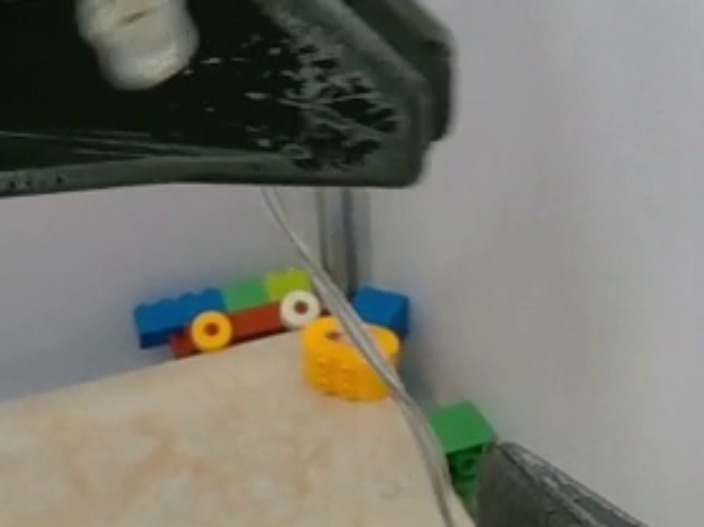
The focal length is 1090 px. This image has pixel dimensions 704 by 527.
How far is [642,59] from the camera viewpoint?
1.412 feet

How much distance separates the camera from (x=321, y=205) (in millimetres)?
777

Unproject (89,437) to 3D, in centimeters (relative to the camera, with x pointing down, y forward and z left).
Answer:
(11.0, 67.0, 16.6)

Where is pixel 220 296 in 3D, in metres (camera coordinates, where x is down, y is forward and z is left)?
(0.024, 0.775, 0.096)

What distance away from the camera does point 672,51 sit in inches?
16.21

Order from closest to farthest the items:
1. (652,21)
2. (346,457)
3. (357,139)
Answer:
(357,139)
(652,21)
(346,457)

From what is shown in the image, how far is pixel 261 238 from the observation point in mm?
783

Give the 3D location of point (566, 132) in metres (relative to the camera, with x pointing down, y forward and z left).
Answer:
(-0.057, 0.493, -0.091)

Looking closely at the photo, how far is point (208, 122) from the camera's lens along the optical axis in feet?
0.390

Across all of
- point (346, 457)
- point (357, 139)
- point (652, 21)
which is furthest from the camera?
point (346, 457)

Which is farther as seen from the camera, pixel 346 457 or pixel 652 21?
pixel 346 457

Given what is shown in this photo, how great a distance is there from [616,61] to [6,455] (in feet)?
1.418

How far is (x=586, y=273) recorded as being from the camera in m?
0.504

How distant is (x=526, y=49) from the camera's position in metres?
0.511

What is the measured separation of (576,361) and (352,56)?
0.438 m

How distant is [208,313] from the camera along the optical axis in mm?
751

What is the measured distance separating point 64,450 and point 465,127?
311 mm

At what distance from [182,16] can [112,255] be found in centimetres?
65.3

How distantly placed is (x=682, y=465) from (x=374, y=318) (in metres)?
0.289

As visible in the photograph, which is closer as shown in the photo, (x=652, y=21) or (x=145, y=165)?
(x=145, y=165)

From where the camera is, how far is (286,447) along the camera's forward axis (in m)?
0.658

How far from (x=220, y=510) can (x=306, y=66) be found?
52.9 centimetres
